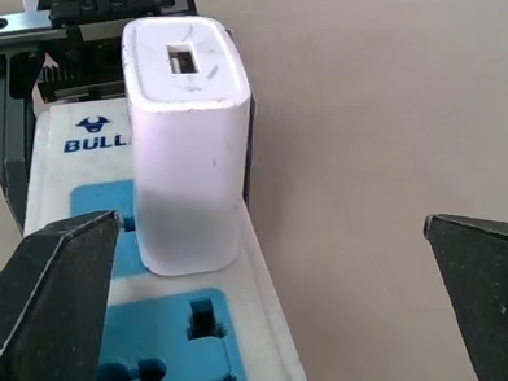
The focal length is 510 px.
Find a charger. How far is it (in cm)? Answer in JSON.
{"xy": [189, 145], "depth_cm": 10.8}
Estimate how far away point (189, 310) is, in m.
0.119
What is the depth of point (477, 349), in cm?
8.3
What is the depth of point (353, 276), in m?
0.161
